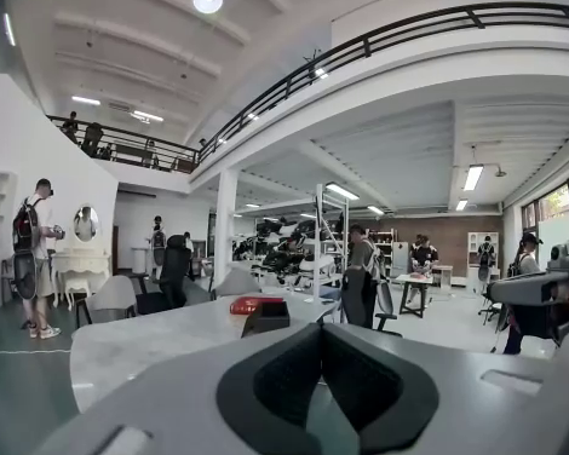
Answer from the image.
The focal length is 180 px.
<question>Depth ordering question: the spot at (x=355, y=284) in front of the spot at (x=440, y=298) relative to the camera?</question>
<answer>yep</answer>
<question>How far is the spot at (x=383, y=149) to the spot at (x=275, y=111), in centimetres?</question>
<answer>171</answer>
<question>what is distance of the spot at (x=275, y=111) to the camera
Answer in centimetres.</question>
<answer>214</answer>
<question>Depth check: is the spot at (x=214, y=111) in front of the spot at (x=392, y=317) from the camera's point of view?</question>
<answer>nope</answer>
<question>The spot at (x=363, y=306) is how far from the camera, in centimetres?</question>
<answer>182</answer>
